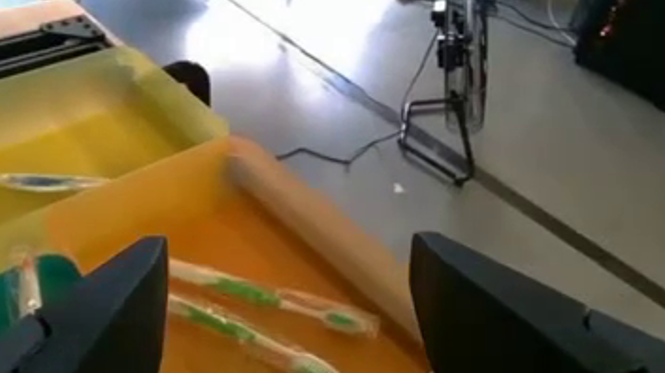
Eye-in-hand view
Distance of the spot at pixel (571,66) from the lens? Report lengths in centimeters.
283.2
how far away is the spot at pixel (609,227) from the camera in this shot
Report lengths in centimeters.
201.2
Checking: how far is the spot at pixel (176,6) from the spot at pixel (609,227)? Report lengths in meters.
1.981
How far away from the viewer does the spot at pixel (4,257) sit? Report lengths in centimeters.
40.1
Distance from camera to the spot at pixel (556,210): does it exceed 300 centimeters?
No.
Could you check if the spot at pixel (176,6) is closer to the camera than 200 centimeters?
No.
